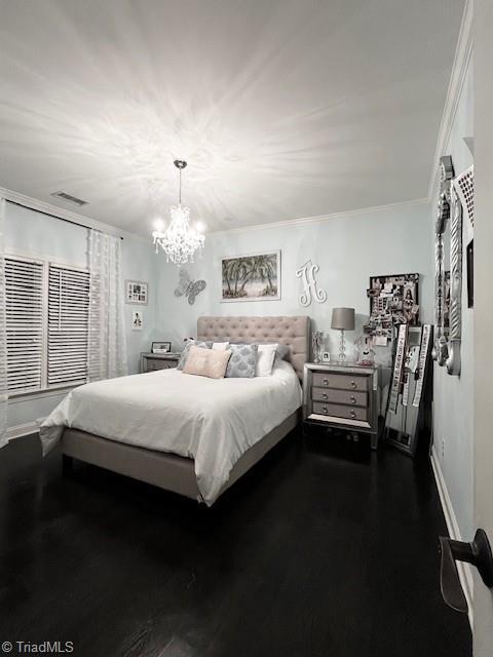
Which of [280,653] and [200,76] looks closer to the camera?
[280,653]

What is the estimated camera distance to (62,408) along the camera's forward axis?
2623mm

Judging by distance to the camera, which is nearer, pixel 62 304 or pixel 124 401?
pixel 124 401

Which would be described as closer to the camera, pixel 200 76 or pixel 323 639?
pixel 323 639

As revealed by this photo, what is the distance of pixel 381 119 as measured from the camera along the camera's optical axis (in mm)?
2162

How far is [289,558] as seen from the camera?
1.68 meters

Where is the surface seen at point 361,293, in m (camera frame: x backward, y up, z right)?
(-3.81, 0.44, 1.43)

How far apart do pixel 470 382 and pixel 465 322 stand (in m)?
0.30

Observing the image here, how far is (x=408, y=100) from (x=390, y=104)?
0.10 meters

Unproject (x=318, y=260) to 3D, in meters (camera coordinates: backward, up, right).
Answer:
(-4.06, 0.91, 0.97)

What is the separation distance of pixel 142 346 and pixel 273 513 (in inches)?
143

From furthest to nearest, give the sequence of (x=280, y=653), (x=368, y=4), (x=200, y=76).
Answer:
(x=200, y=76)
(x=368, y=4)
(x=280, y=653)

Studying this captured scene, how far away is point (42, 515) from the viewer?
2.03m

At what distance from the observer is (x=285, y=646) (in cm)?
122

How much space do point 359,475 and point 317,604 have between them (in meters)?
1.35

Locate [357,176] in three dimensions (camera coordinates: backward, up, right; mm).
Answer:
(-2979, 1491, 1089)

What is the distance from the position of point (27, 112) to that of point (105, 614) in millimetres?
2997

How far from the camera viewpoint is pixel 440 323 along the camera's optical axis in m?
2.18

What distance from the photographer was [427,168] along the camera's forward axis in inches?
111

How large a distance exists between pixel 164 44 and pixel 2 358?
326 centimetres

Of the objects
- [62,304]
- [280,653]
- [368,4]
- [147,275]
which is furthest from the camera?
[147,275]

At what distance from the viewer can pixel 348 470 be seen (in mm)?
2686

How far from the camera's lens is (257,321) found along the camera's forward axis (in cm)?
430
